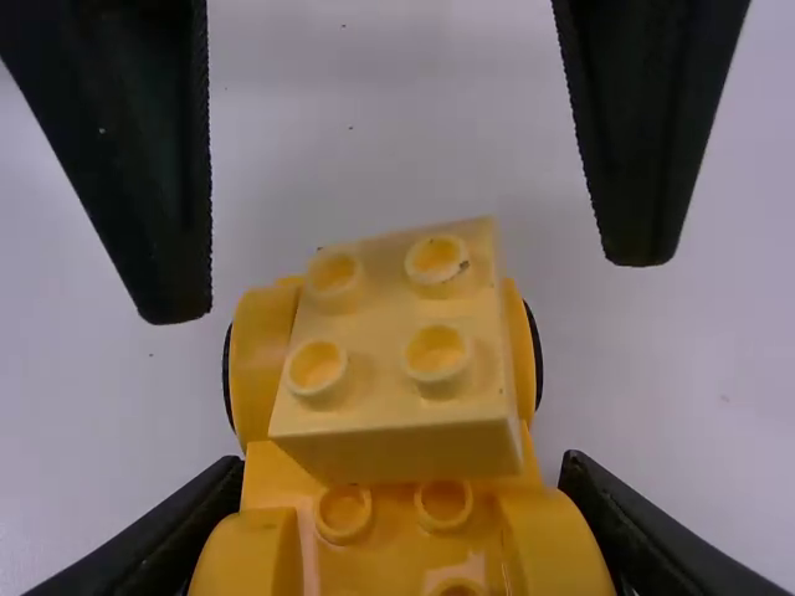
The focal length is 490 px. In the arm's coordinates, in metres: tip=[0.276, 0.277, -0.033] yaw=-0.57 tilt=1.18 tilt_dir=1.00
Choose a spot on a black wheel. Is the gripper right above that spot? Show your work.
Black wheel: at (537, 360)
Where the gripper would land: (402, 482)
Gap right in the picture ≈ 0.028 m
Gap up in the picture ≈ 0.020 m
Picture right, in the arm's axes = (cos(yaw), sin(yaw)) = (cos(-0.57), sin(-0.57)) = (0.842, -0.540)
Picture up, in the arm's axes = (-sin(yaw), cos(yaw)) = (0.540, 0.842)
Move = gap right · picture right + gap up · picture up = 0.028 · (0.842, -0.540) + 0.020 · (0.540, 0.842) = (0.034, 0.002) m
New position = tip + move = (0.276, 0.277) + (0.034, 0.002) = (0.310, 0.279) m
Length of the move = √(0.034² + 0.002²) = 0.034 m
Lined up (within 0.02 m)? 0.034 ≥ 0.02, so no
